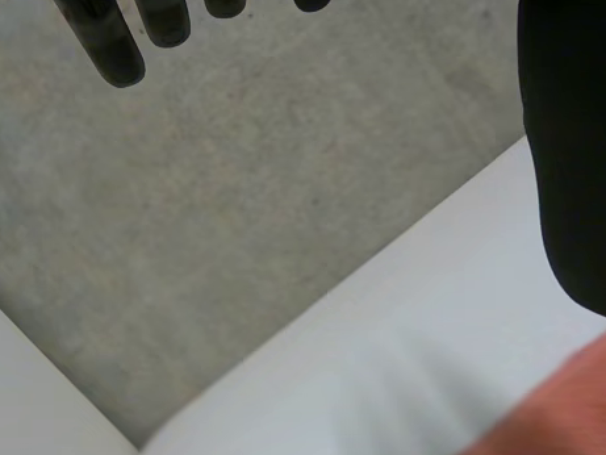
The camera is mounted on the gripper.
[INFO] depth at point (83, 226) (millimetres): 605
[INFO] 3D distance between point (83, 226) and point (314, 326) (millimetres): 289
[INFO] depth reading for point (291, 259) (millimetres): 637
